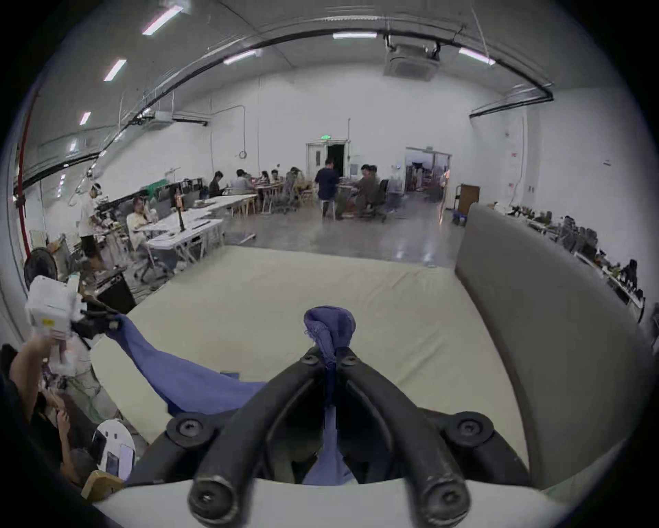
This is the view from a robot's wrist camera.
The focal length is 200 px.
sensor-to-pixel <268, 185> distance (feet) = 15.5
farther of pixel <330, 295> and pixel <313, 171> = pixel <313, 171>
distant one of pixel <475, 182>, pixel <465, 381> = pixel <475, 182>
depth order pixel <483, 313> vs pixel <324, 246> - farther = pixel <324, 246>
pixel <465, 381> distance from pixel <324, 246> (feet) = 8.6
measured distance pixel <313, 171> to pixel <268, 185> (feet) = 7.9
